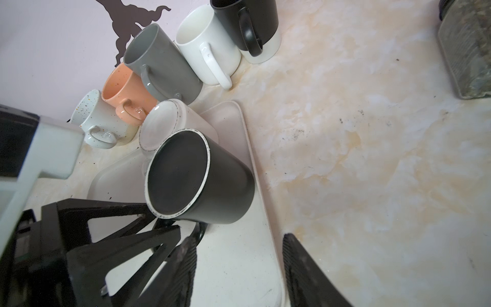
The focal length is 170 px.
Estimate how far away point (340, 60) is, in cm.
23.3
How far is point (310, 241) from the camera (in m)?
0.175
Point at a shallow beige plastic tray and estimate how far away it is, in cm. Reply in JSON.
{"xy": [239, 276], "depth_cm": 19.0}
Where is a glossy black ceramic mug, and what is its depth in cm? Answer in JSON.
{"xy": [200, 186], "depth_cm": 13.8}
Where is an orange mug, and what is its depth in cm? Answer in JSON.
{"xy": [125, 93], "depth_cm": 29.8}
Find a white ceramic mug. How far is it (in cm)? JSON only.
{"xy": [210, 51], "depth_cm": 25.2}
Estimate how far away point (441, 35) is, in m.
0.183
